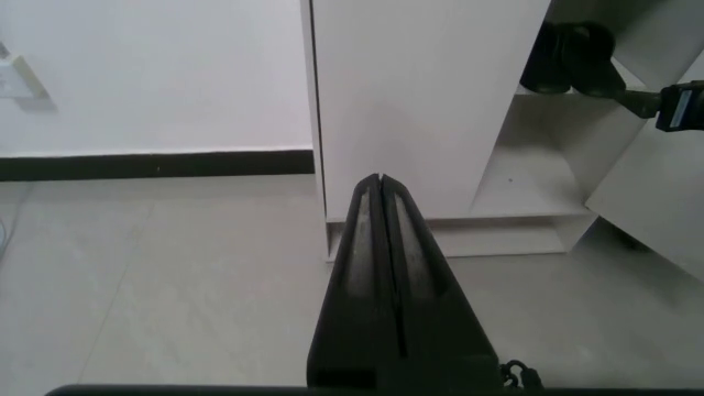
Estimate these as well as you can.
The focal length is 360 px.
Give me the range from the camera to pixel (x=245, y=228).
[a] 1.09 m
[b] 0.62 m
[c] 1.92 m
[b]

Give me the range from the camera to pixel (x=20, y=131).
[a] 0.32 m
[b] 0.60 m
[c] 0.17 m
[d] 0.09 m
[b]

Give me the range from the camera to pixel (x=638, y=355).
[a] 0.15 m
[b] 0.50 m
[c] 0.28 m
[b]

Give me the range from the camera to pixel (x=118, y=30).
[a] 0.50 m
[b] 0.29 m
[a]

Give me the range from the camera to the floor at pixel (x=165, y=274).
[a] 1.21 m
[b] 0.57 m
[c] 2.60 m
[b]

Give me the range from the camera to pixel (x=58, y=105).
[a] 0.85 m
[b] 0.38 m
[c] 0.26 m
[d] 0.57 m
[d]

